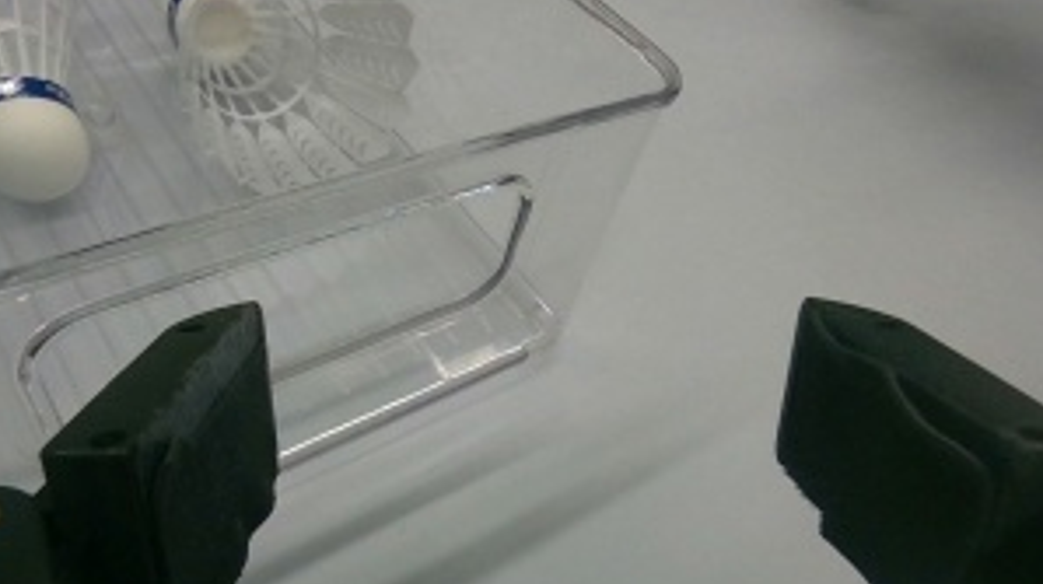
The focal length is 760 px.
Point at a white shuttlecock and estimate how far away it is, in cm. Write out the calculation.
Location: (299, 64)
Endpoints: (185, 92), (408, 47)
Span in pixels = sqrt((408 - 185)^2 + (92 - 47)^2) = 227 px
Real span: about 6.6 cm
Distance from the camera = focal length * real span / span in pixels = 760 * 6.6 / 227 = 22.1 cm
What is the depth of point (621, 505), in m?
0.177
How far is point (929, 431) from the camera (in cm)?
7.6
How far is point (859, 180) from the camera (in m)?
0.279
